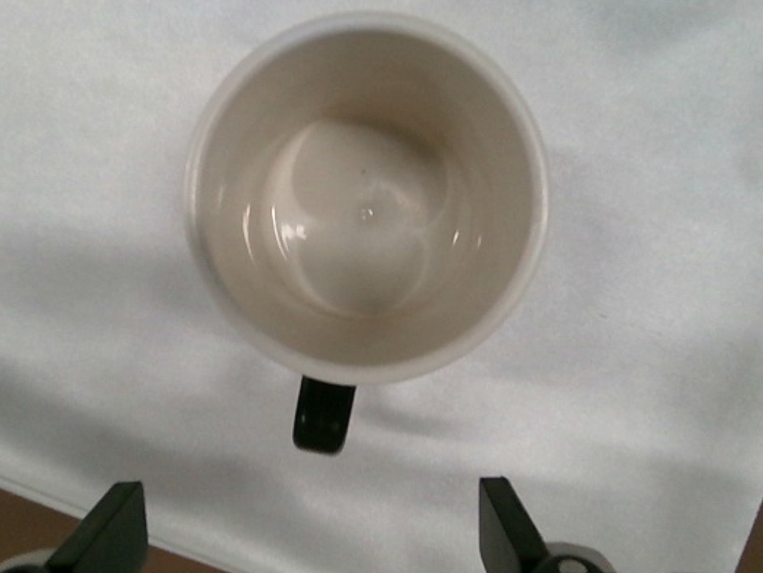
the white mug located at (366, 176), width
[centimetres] ~10.8 centimetres
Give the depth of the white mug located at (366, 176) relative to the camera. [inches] ~9.0 inches
